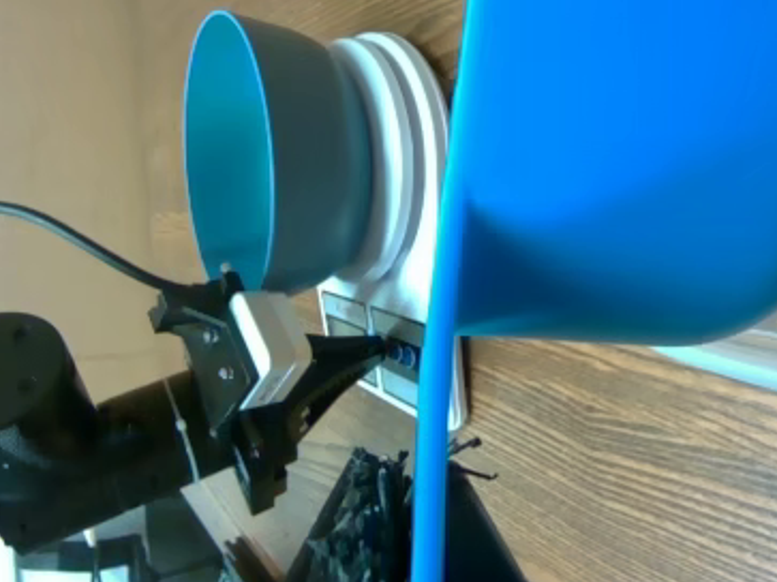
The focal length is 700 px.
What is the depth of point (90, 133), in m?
1.08
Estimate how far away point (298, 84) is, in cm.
33.0
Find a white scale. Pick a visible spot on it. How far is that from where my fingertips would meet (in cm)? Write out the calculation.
Where the fingertips would meet: pixel (420, 494), depth ~ 9.5 cm
White scale: pixel (373, 296), depth ~ 41.9 cm
Forward = object depth - fingertip depth = 41.9 - 9.5 = 32.4 cm
Right of the fingertips ~ -2.9 cm
Down from the fingertips ~ 0.0 cm
Distance = sqrt(forward**2 + right**2 + down**2) = sqrt(32.4**2 + (-2.9)**2 + 0.0**2) = 32.5 cm
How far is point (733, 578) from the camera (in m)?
0.25
